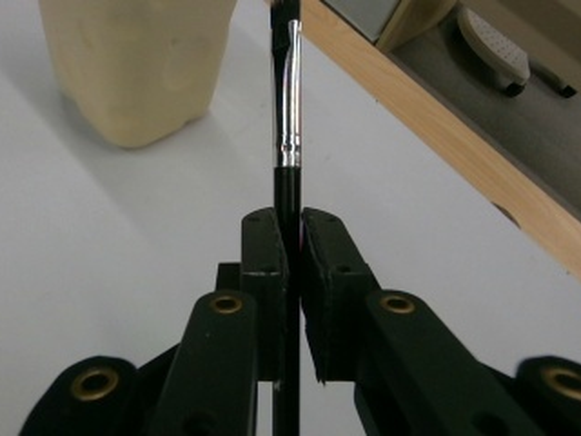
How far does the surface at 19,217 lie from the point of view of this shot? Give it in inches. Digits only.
7.8
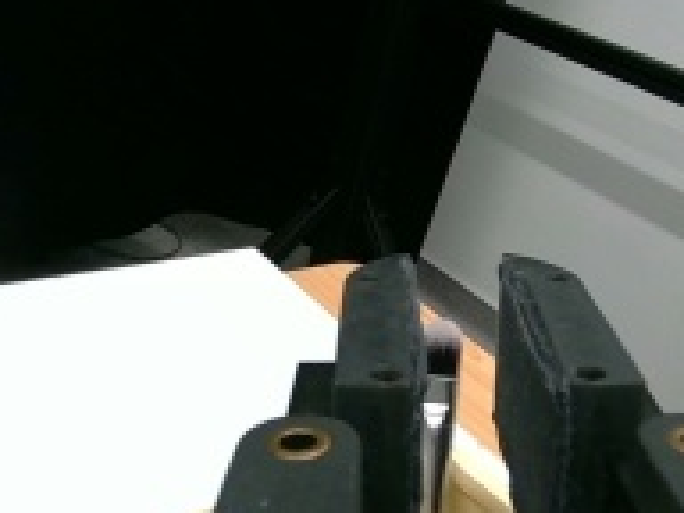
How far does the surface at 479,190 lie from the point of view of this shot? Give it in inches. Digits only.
65.3
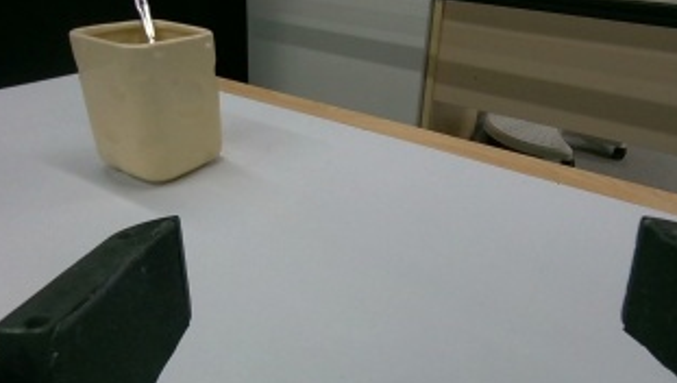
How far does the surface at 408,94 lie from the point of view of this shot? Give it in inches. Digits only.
63.2
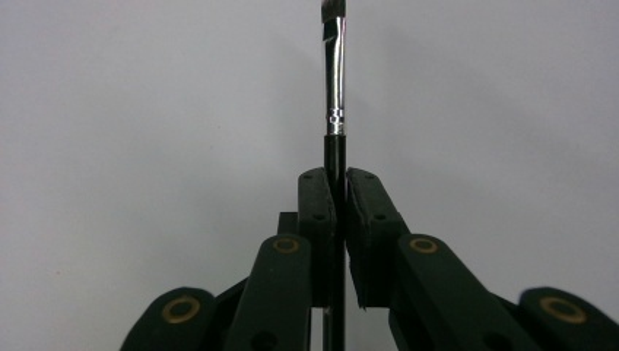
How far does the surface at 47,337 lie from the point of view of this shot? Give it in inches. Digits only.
5.3
